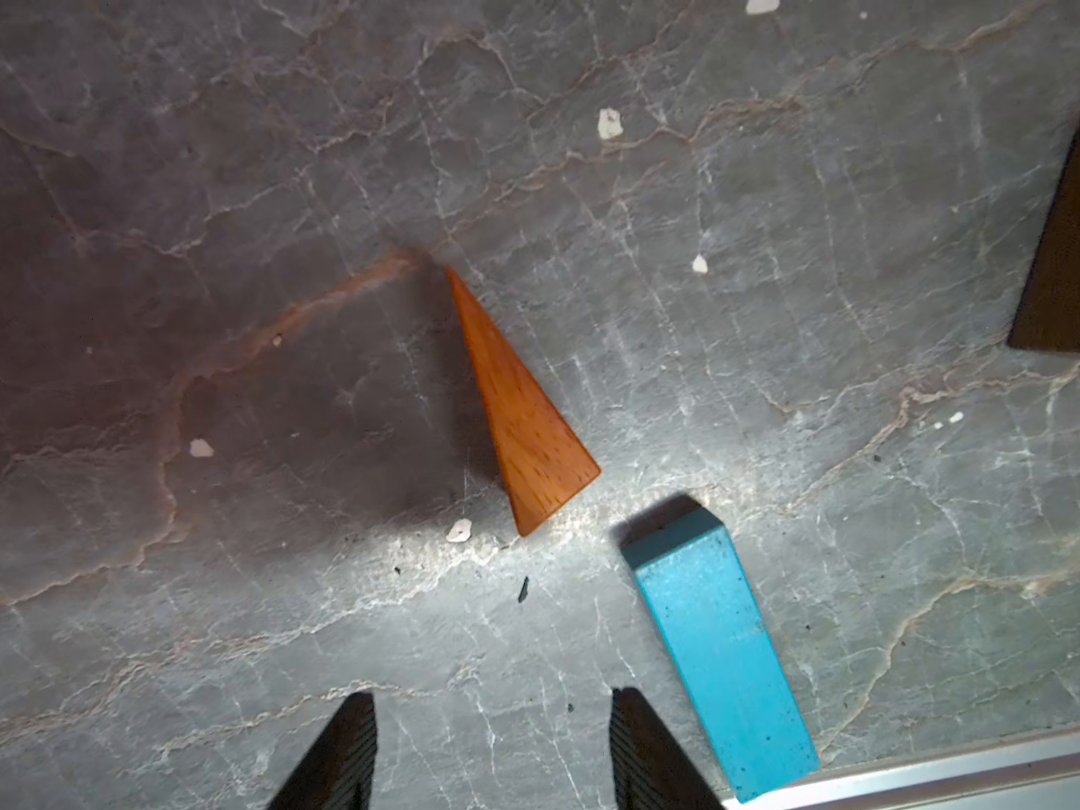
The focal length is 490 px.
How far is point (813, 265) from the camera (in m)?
0.143
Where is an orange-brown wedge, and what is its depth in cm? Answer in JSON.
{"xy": [518, 411], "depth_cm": 11.7}
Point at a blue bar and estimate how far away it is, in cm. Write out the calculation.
Pixel: (718, 645)
Endpoints: (656, 504), (788, 784)
Size in the image = √((788 − 656)² + (784 − 504)²) = 310 px
Real size ≈ 9.7 cm
Depth = focal length × real size / size in the image = 490 × 9.7 / 310 = 15.3 cm
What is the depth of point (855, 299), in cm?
14.5
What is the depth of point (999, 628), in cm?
17.1
